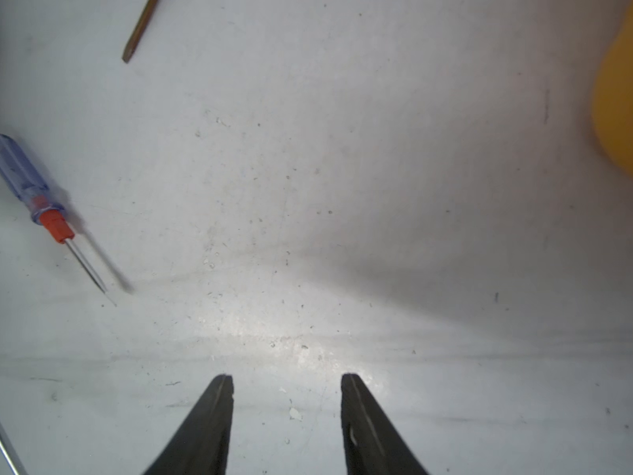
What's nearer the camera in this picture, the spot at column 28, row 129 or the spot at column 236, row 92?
The spot at column 236, row 92
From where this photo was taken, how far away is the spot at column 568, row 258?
13.6 centimetres
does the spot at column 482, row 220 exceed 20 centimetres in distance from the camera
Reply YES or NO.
NO
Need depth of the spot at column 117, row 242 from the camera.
17.9 centimetres
